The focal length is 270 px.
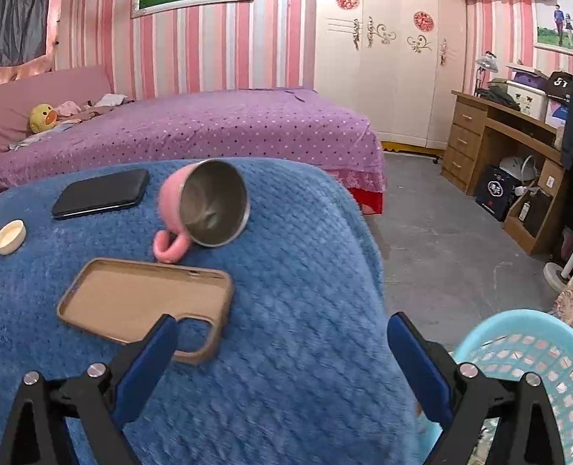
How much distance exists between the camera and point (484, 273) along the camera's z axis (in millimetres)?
944

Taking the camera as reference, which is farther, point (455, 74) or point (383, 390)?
point (455, 74)

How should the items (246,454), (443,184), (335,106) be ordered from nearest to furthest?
(246,454), (335,106), (443,184)

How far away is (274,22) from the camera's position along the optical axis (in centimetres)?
209.4

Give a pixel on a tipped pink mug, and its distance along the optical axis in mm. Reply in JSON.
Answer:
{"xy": [205, 210], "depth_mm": 276}

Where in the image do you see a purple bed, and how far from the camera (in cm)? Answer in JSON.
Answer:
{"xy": [194, 128], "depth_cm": 86.0}

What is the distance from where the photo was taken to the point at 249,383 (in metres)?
0.13

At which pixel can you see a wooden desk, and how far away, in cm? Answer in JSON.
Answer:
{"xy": [464, 141], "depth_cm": 159.1}

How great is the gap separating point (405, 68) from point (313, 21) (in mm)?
942

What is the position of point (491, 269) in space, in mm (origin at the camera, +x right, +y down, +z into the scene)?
(968, 166, 971)

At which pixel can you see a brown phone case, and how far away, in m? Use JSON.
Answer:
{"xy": [147, 305], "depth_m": 0.175}

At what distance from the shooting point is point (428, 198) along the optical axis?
60.44 inches

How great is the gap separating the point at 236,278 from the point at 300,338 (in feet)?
0.23

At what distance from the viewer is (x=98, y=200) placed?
28.9cm

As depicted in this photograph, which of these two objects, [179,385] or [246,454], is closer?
[246,454]

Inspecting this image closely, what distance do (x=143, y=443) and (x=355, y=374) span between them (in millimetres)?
131

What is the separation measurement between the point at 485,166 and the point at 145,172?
2013 millimetres

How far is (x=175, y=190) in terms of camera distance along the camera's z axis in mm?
204

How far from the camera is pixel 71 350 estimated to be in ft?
0.43

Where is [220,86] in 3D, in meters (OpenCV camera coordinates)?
(-0.690, -1.538, 2.448)

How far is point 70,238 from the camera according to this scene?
24.1 cm
